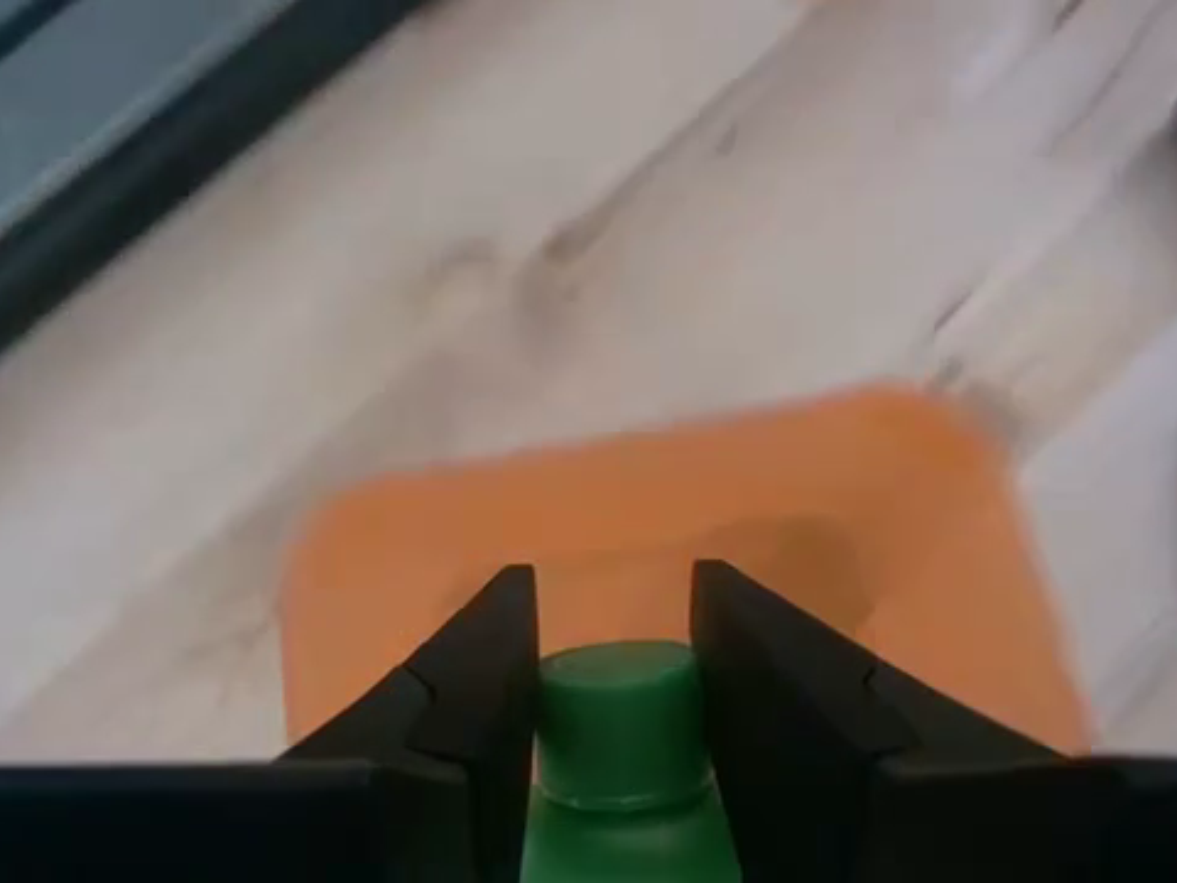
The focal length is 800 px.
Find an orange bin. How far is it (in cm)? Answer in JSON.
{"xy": [839, 491], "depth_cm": 20.0}
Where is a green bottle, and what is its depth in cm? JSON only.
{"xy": [626, 822], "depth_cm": 8.7}
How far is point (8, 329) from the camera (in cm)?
24.4
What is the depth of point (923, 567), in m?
0.192
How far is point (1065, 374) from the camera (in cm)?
20.0
